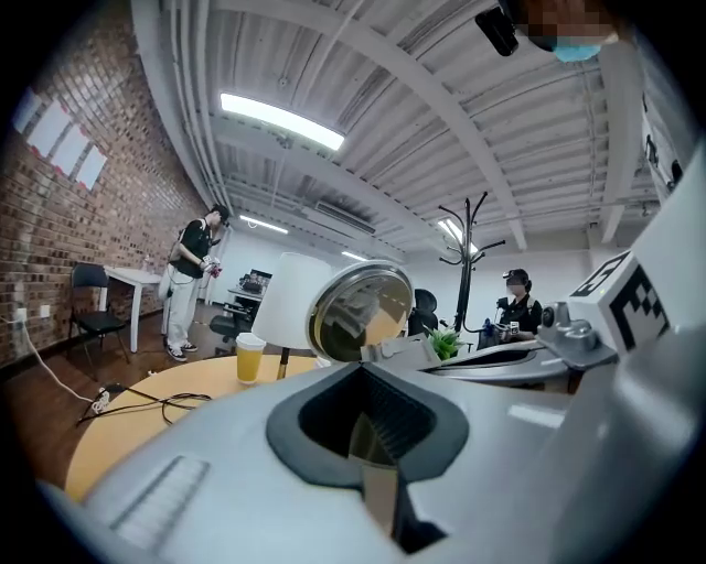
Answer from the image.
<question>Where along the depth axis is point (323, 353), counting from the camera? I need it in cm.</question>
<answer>~15.8 centimetres.</answer>
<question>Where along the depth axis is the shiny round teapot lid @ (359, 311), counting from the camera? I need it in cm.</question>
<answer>~15.5 centimetres.</answer>
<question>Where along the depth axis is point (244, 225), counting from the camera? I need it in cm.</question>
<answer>~388.0 centimetres.</answer>
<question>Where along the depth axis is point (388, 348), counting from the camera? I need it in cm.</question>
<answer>~13.8 centimetres.</answer>
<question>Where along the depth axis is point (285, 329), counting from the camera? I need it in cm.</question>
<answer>~26.7 centimetres.</answer>
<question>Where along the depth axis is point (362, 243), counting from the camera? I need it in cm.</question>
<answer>~448.1 centimetres.</answer>
